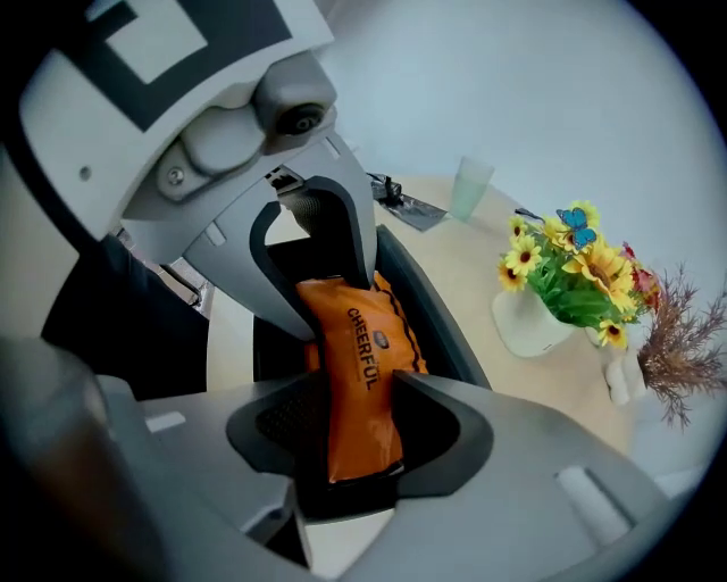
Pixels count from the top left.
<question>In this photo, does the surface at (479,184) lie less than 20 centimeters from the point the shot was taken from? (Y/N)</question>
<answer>N</answer>
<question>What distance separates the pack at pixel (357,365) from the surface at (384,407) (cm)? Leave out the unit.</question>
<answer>2.9</answer>
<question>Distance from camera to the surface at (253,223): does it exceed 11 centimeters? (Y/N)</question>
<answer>N</answer>
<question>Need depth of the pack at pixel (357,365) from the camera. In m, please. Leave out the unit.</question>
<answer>0.096</answer>
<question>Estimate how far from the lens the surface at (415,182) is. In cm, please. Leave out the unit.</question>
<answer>49.8</answer>
